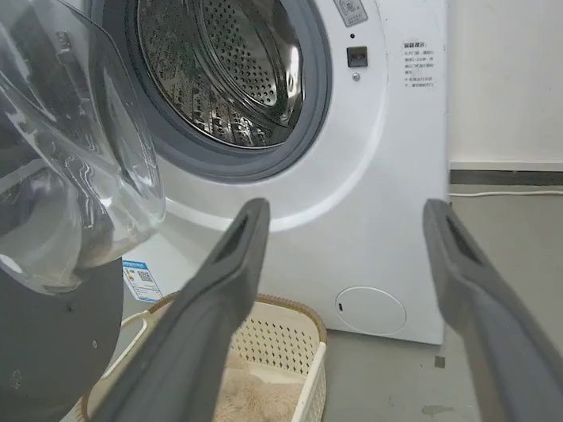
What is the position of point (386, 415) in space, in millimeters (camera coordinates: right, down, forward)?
(155, 301, 574)

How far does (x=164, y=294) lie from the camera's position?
0.80 metres

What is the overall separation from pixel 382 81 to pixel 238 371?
0.44 metres

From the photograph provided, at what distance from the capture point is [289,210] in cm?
57.2

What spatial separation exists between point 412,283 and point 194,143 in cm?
39.1

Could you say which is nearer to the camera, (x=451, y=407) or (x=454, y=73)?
(x=451, y=407)

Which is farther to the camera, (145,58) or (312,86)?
(145,58)

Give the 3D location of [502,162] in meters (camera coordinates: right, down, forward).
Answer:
(0.565, -0.124, 0.930)

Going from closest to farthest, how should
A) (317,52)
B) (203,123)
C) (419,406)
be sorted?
1. (317,52)
2. (419,406)
3. (203,123)

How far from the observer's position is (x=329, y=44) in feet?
1.38

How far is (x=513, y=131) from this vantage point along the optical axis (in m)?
0.87

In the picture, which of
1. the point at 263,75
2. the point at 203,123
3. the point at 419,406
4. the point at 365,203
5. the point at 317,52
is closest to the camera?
the point at 317,52

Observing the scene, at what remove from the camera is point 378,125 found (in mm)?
439

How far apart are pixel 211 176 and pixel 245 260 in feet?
1.71

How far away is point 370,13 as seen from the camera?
0.38 metres

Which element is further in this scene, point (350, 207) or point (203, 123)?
point (203, 123)

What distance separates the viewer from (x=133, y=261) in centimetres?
76.7

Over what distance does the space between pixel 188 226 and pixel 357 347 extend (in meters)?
0.35

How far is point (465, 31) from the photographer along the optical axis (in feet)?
2.60

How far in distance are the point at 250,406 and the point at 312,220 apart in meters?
0.26

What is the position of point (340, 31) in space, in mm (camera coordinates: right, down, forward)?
(63, -193, 403)

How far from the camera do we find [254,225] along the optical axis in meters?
0.10
